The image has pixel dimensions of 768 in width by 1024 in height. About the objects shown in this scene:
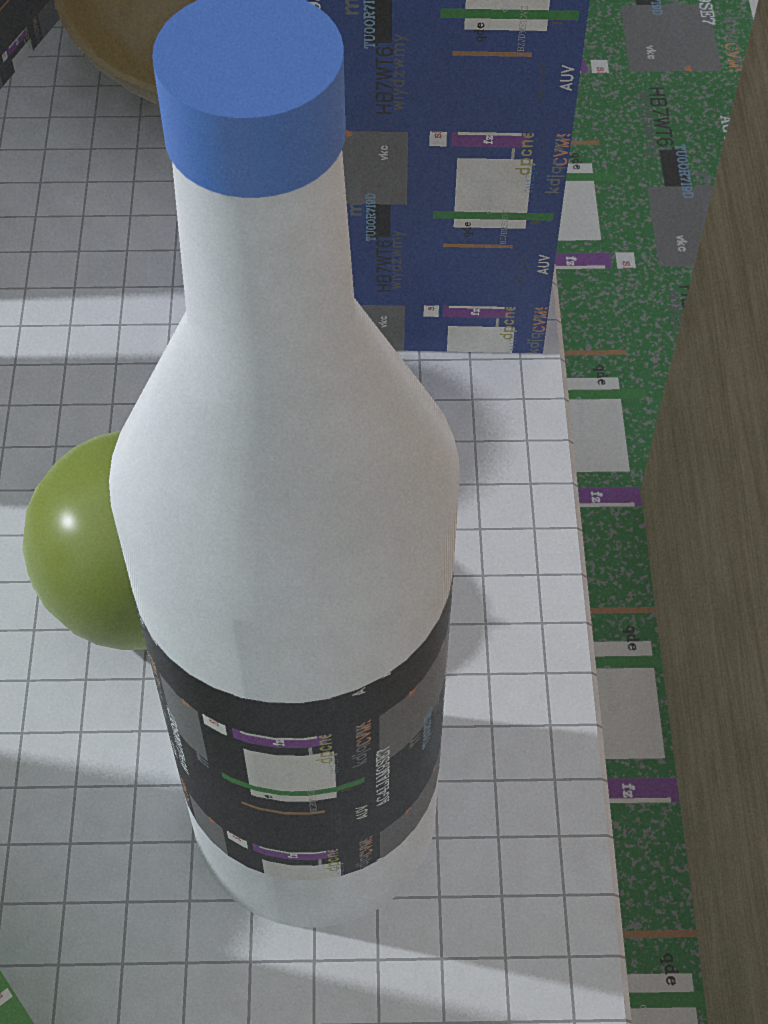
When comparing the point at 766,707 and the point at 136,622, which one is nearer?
the point at 136,622

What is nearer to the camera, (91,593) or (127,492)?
(127,492)

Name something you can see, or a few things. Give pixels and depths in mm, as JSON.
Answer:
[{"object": "bottle", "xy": [285, 492], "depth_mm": 309}]

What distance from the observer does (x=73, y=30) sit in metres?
0.65

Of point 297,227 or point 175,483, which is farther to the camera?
point 175,483

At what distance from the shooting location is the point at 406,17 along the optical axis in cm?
47.4

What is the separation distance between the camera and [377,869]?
45.7 cm

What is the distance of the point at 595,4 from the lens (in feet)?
6.46

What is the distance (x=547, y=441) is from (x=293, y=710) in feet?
0.81

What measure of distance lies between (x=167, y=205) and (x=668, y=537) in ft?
2.84

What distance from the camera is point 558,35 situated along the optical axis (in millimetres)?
478

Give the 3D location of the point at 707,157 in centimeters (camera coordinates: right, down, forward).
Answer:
(36.8, -40.4, 182.2)

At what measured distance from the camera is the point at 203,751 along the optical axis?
0.40 meters

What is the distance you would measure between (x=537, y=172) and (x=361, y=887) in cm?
23.6

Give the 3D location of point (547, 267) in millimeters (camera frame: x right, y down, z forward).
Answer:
(58, -86, 563)

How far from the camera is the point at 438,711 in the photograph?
16.42 inches

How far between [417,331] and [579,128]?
1.33 metres

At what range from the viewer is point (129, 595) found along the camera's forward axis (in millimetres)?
487
